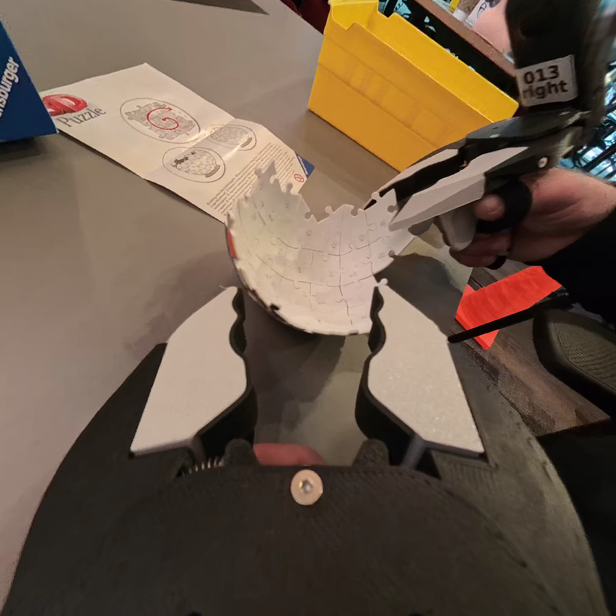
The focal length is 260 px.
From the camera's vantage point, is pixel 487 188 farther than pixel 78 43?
No

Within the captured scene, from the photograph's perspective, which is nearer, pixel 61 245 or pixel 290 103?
pixel 61 245

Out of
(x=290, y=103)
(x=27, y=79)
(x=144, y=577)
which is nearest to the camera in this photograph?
(x=144, y=577)

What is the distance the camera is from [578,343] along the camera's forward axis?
20.0 cm

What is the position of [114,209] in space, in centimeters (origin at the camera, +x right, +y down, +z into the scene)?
(-13.6, -6.9, 18.2)

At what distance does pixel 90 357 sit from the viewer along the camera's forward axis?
0.447 feet

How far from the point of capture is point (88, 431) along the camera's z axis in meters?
0.06

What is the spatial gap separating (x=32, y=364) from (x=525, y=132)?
13.09 inches

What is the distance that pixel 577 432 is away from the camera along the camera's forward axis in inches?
9.11

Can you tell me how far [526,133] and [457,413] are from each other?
22.1 centimetres

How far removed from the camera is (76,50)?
0.25m

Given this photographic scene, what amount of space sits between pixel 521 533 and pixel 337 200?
11.40 inches

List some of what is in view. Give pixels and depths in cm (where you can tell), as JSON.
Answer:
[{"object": "wooden shelf", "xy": [466, 36], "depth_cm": 112.6}, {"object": "yellow bin", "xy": [400, 90], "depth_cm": 30.5}, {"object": "black mesh chair", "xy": [580, 350]}, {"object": "grey matte desk", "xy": [100, 300], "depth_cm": 15.1}]

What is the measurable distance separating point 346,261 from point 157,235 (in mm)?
139

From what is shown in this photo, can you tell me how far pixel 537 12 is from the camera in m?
0.16

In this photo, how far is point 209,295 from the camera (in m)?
0.18

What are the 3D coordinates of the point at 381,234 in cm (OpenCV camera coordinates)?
(5.6, -5.6, 19.6)

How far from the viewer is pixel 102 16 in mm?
290
